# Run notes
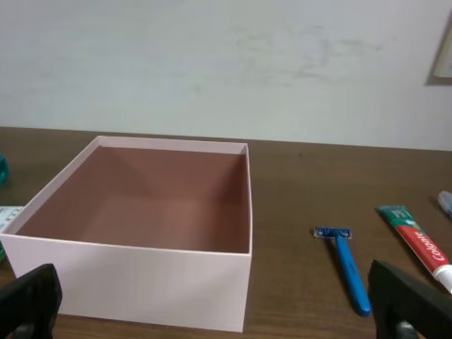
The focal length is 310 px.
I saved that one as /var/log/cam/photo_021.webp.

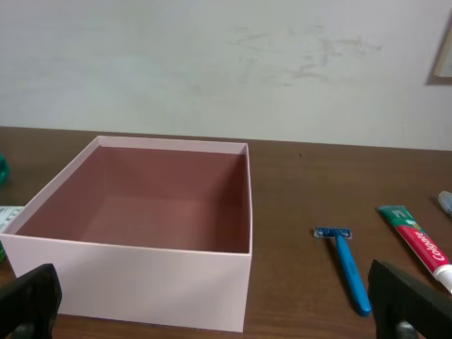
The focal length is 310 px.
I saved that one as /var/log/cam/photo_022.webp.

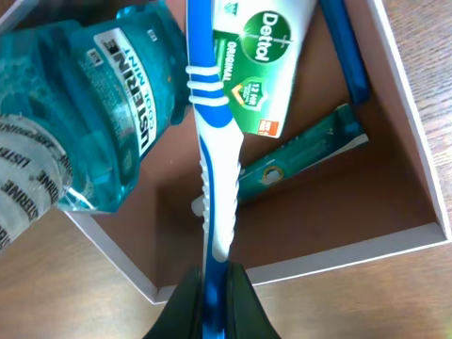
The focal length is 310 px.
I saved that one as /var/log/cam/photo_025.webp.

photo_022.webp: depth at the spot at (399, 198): 18.3 inches
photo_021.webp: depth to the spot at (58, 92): 23.7 inches
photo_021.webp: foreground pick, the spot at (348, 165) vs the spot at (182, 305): the spot at (182, 305)
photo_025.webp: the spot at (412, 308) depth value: 12.4 inches
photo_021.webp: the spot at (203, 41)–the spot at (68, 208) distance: 14.9 inches
